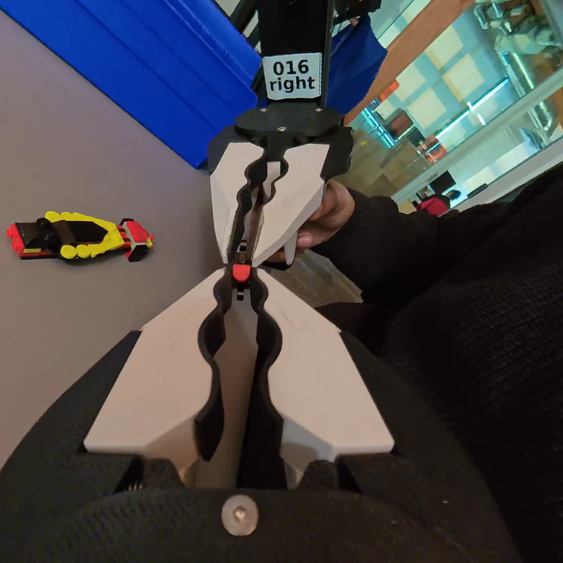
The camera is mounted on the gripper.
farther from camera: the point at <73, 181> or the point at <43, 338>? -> the point at <73, 181>
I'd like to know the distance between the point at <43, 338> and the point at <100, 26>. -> approximately 0.280 metres
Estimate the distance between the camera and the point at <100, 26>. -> approximately 0.269 metres
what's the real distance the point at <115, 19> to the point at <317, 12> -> approximately 0.188 metres
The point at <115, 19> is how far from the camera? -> approximately 0.266 metres
